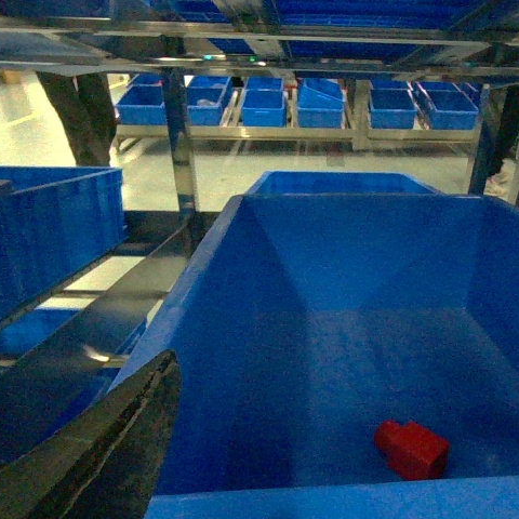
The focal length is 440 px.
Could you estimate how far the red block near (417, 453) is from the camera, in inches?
About 13.3 inches
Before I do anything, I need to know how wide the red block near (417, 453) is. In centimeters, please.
About 4.2 centimeters
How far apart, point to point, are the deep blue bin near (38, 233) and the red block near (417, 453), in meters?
About 0.636 meters
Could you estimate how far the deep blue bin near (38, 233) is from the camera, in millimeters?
About 665 millimeters
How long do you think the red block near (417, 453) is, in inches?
About 2.4 inches
